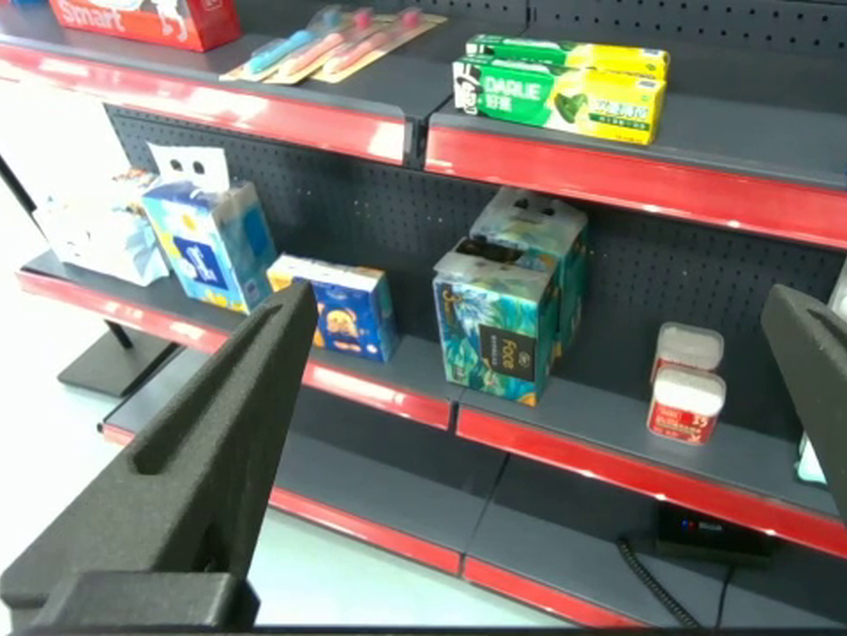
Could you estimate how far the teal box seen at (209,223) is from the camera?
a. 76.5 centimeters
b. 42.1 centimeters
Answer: a
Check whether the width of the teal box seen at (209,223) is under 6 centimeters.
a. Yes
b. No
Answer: b
